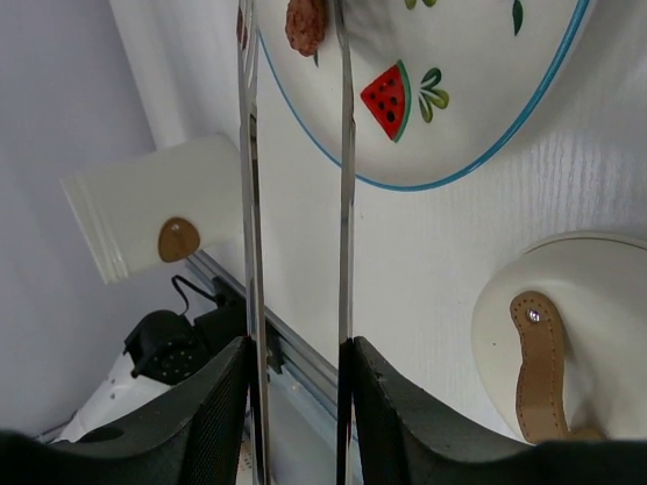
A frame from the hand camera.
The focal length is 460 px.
How wide does the hand have to open to take the tan strap at 179,236 (cm)?

about 3.7 centimeters

Of the two, the watermelon-printed plate at 452,72 and the tan strap at 179,236, which one is farther back?

the tan strap

